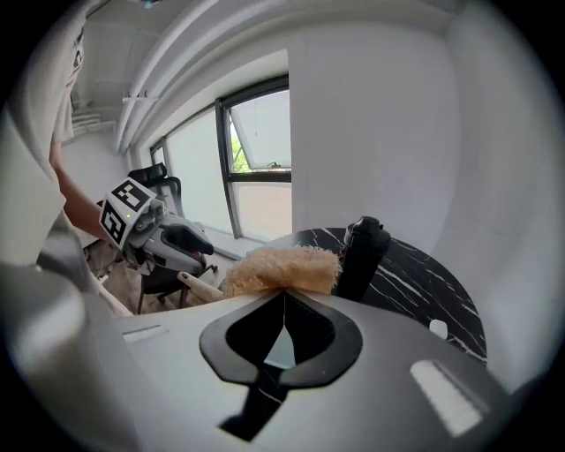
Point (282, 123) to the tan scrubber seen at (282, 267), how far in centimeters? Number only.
132
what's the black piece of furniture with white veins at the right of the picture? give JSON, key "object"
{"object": "table"}
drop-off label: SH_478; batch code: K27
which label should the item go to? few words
SH_478
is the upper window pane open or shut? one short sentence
The upper window pane is tilted open.
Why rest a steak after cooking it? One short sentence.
Resting helps the meat hold on to its juices when you cut it.
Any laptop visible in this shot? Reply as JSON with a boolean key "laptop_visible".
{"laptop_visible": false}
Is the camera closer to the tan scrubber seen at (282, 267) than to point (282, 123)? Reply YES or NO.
YES.
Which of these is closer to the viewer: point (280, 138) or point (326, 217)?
point (326, 217)
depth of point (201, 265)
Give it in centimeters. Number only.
19
